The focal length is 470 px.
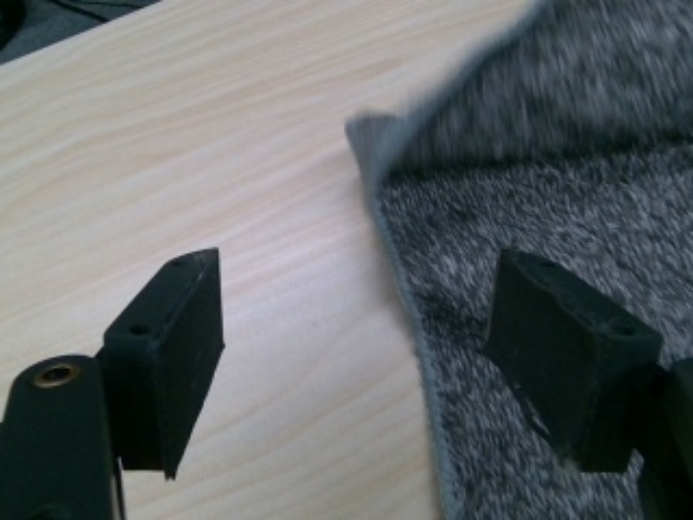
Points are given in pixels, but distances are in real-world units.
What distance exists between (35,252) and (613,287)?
0.248 m

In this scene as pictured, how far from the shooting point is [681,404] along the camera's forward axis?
0.214ft

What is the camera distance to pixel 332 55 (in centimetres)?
24.6

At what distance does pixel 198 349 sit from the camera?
8.6 cm

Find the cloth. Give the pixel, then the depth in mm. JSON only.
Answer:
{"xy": [596, 206], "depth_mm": 197}

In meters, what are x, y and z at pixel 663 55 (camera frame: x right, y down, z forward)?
(0.145, -0.094, 0.223)

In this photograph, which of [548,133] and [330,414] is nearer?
[330,414]

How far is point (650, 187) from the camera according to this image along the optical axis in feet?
0.652

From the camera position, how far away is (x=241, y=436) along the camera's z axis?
17.1 centimetres

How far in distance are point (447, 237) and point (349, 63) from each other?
0.359 ft

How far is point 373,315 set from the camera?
0.612ft

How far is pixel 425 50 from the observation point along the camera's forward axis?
241mm

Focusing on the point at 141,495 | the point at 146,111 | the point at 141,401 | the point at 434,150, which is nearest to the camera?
the point at 141,401

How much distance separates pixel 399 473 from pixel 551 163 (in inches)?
5.61

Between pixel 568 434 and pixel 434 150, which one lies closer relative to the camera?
pixel 568 434

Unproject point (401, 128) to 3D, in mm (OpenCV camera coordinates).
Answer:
(24, -57, 207)

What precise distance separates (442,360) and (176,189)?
0.143 metres

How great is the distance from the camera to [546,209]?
0.200 meters
